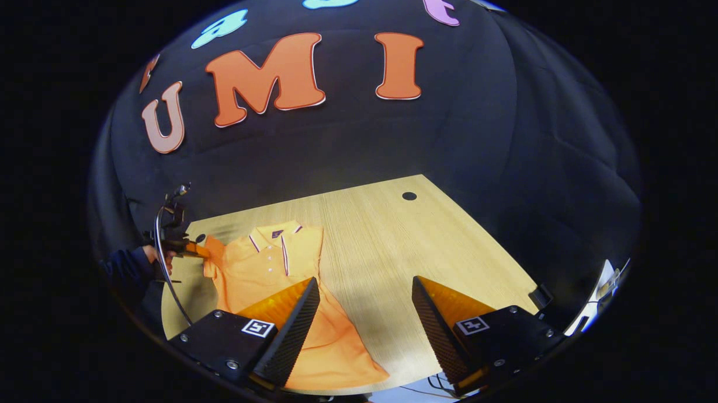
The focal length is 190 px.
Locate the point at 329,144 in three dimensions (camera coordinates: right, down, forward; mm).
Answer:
(-97, -212, 581)

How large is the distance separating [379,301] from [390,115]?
59.1cm

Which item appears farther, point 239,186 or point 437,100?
point 239,186

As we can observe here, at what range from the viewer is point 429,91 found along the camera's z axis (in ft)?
1.609

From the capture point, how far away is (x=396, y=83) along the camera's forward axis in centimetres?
45.8

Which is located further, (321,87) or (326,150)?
(326,150)

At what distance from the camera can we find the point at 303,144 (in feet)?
1.834

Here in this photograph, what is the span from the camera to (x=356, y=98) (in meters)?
0.482

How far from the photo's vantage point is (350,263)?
424 mm

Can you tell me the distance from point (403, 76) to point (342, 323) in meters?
0.737

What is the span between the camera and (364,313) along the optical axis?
0.306m

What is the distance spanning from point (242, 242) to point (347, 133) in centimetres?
51.5

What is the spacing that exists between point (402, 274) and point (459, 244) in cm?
18.5

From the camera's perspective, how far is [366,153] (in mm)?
638

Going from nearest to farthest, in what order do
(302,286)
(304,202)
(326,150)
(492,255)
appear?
(302,286), (492,255), (326,150), (304,202)

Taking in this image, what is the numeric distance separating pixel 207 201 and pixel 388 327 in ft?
2.602

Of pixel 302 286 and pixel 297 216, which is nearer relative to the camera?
pixel 302 286

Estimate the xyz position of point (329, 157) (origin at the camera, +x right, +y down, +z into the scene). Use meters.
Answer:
(-0.101, -0.171, 0.614)

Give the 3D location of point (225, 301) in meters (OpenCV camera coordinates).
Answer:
(-0.324, 0.272, 0.302)

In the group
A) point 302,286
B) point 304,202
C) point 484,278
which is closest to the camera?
point 302,286

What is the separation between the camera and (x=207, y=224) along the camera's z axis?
0.587 meters

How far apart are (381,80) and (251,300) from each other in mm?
745

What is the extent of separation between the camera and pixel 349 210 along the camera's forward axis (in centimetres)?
61.2
